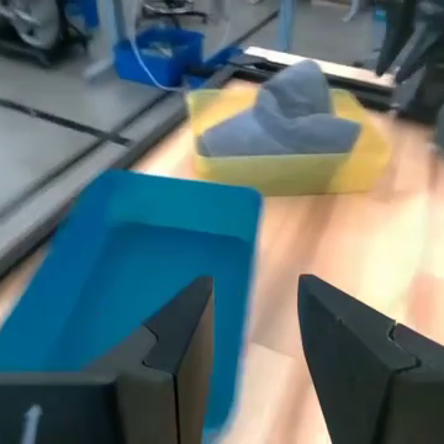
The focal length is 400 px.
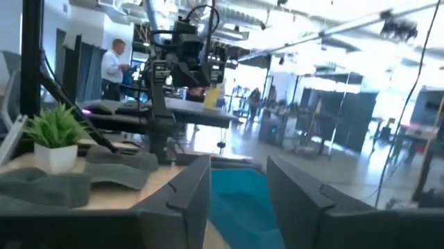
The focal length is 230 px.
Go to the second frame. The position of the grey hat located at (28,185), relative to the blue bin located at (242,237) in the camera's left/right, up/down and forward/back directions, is 36.9 centimeters left, 7.9 centimeters up and 2.0 centimeters forward.
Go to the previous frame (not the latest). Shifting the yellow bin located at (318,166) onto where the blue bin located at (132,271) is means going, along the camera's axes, 21.9 centimeters left, 12.4 centimeters down and 7.2 centimeters back.
